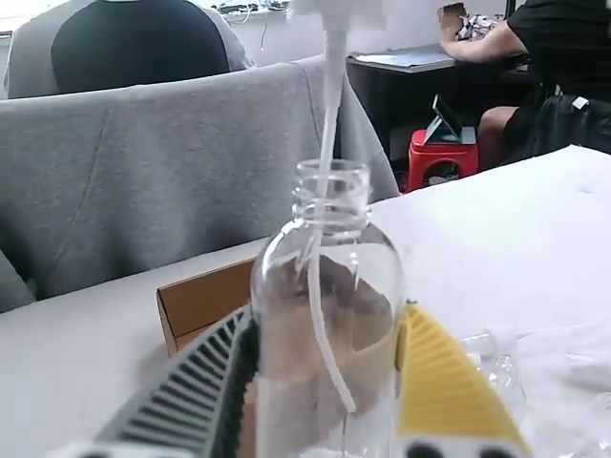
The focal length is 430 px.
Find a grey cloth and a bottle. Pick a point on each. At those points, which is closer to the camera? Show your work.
Grey cloth: at (124, 181), depth ~ 43.8 cm
Bottle: at (304, 420), depth ~ 11.8 cm
Compare the depths: 11.8 < 43.8
Answer: bottle
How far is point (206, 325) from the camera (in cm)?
37.1
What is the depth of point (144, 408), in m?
0.082
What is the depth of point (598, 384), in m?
0.286
